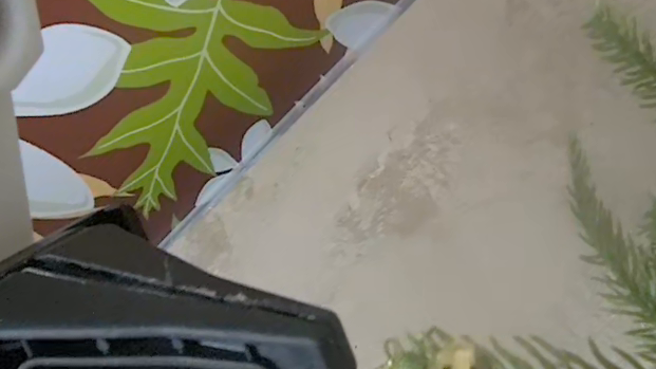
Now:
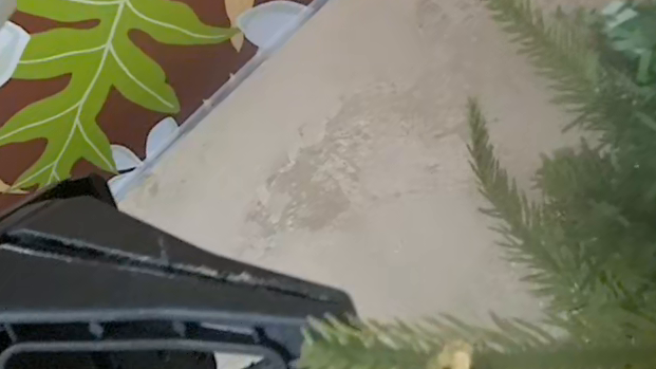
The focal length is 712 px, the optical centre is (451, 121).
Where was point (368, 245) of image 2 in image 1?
[456, 253]
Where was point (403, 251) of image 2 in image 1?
[494, 261]
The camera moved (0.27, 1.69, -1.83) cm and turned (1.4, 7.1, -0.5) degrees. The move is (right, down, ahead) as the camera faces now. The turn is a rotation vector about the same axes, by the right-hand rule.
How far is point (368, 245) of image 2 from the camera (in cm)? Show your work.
Same point in image 1: (456, 253)
Lens distortion: small, but non-square pixels can throw off triangulation
Depth by eye ≈ 54.1 cm
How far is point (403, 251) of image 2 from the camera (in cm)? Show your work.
Same point in image 1: (494, 261)
Lens distortion: small, but non-square pixels can throw off triangulation
Depth by eye ≈ 53.1 cm
